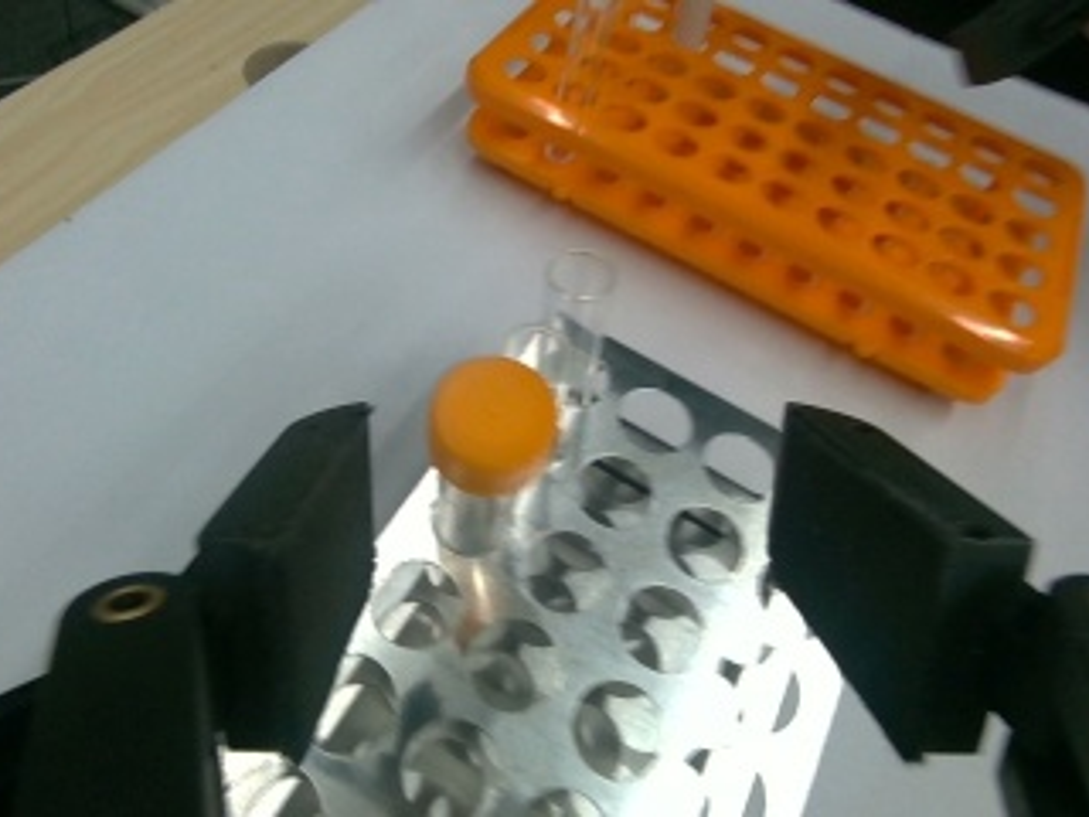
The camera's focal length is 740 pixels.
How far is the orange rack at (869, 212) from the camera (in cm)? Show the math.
Physical size ~ 24.0 cm
Edges: (493, 42), (1068, 307)
Size in pixels = sqrt((1068 - 493)**2 + (307 - 42)**2) = 633 px
Depth = focal length * physical size / size in pixels = 740 * 24.0 / 633 = 28.1 cm
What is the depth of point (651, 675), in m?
0.15
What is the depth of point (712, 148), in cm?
28.4
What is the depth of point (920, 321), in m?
0.26
